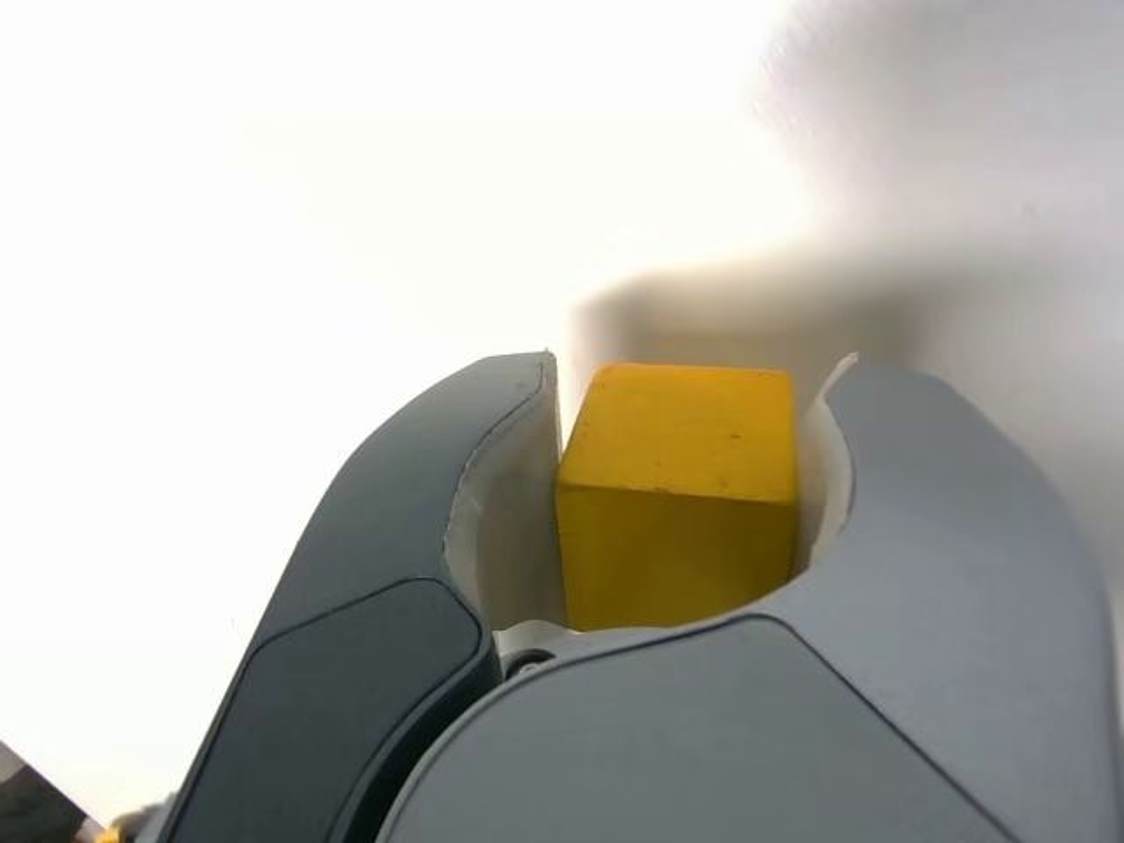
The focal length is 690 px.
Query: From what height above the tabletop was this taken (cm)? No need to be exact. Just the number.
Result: 16
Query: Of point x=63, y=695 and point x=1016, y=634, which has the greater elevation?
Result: point x=1016, y=634
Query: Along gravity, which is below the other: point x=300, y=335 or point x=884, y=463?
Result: point x=300, y=335
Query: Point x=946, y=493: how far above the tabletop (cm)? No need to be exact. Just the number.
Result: 9
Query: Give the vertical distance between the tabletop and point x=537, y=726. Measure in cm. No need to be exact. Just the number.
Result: 13
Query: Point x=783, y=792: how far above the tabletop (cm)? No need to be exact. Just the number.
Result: 13
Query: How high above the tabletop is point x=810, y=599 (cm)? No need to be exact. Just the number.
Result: 11
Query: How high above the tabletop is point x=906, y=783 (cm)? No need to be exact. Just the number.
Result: 13
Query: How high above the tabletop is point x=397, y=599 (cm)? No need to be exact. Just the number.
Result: 11
